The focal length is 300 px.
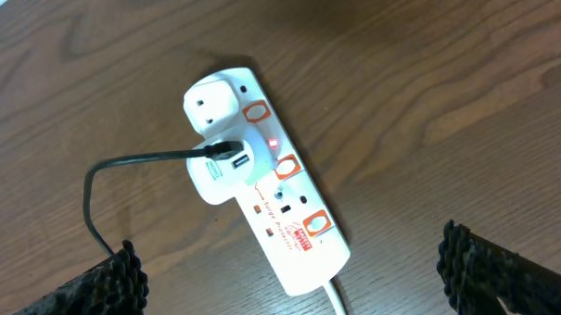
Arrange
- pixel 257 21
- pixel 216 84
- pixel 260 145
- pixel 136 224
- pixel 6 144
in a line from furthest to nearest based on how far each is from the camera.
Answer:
pixel 6 144, pixel 136 224, pixel 257 21, pixel 216 84, pixel 260 145

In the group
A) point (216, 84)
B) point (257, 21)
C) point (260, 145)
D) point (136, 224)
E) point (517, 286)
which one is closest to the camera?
point (517, 286)

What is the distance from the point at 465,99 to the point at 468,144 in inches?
1.51

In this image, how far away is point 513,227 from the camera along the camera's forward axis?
24.9cm

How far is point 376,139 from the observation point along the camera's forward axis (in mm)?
270

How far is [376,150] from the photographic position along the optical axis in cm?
27.0

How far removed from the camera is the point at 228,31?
0.29 metres

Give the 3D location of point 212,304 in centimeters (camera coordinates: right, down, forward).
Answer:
(-6.7, 14.5, 29.7)

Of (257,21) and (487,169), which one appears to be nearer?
(487,169)

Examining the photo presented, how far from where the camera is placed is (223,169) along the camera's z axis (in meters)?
0.23

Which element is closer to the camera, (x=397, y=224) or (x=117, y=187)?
(x=397, y=224)

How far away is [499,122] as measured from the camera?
9.85 inches

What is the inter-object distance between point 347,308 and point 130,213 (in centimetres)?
23.5

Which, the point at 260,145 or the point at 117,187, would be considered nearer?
the point at 260,145

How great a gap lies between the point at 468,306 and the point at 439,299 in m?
0.22

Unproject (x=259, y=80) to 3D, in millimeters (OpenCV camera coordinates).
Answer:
(-20, -74, 288)

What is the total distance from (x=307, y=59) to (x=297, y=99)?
0.125 feet

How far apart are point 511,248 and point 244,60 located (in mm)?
288

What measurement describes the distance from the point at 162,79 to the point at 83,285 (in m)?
0.27

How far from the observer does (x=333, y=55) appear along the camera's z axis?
27.6 centimetres

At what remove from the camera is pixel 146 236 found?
12.19 inches

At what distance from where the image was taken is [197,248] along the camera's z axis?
0.984 feet

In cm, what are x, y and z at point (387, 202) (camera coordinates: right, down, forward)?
(9.5, 4.0, 26.8)
